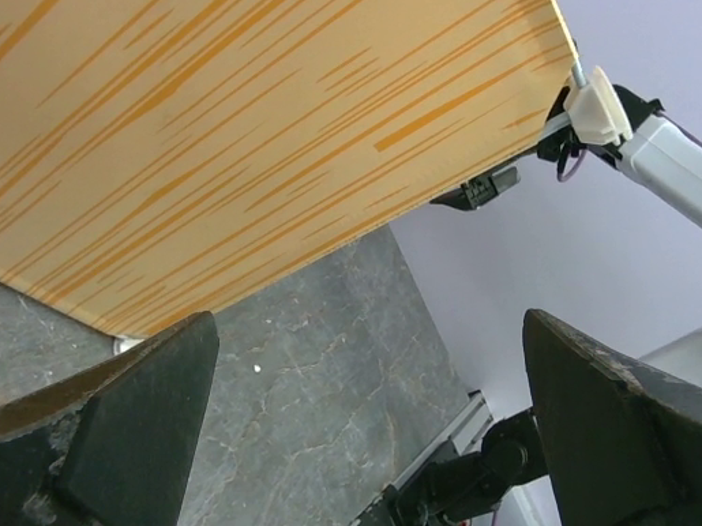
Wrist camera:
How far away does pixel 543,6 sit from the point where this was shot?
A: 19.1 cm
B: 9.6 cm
A

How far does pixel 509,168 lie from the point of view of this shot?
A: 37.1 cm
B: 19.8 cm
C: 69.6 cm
C

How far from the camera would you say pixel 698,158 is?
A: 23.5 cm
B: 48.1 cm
B

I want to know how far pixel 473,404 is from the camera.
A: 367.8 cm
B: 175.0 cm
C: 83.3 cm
C

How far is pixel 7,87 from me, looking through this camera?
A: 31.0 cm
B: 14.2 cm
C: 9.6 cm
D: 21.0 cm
D

